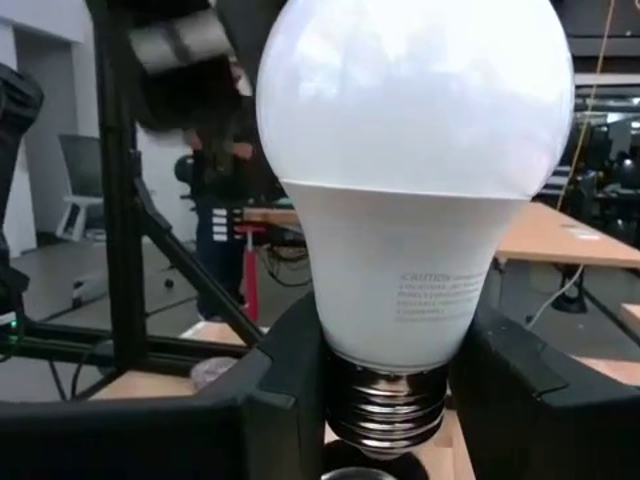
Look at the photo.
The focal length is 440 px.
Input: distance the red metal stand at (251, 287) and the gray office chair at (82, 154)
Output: approx. 1564 millimetres
